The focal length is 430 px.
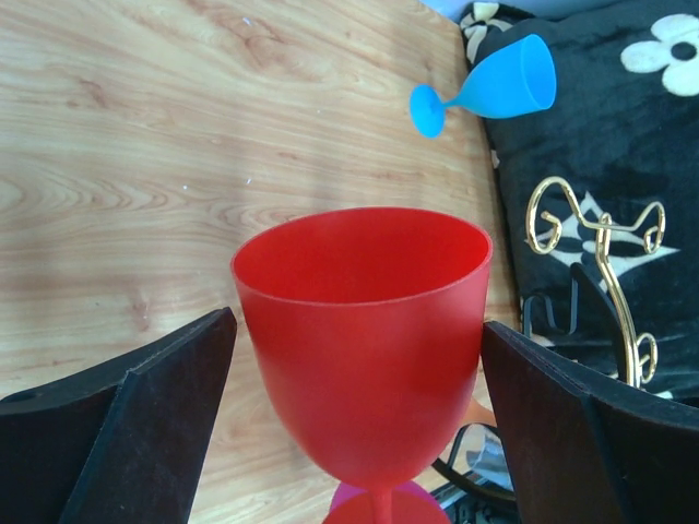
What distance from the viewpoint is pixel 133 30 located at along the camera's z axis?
1.169 feet

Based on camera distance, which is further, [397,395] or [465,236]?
[465,236]

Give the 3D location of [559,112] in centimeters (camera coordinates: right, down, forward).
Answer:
(27.6, -20.7, 57.3)

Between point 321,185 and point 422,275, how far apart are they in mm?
347

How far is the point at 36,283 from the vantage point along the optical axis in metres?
0.312

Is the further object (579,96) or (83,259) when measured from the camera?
(579,96)

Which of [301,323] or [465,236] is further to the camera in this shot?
[465,236]

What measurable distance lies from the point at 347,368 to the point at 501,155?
642mm

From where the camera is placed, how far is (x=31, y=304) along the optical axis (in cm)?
31.0

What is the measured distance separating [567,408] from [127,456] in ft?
0.288

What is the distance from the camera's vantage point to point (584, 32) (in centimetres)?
56.1

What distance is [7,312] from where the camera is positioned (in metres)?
0.301

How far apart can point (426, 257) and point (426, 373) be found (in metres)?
0.054

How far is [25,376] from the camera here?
0.307 m

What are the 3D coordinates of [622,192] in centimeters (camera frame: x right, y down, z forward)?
(35.1, -9.7, 55.7)

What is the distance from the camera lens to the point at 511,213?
27.01 inches

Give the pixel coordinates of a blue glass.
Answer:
(496, 82)

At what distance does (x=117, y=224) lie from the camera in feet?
1.141
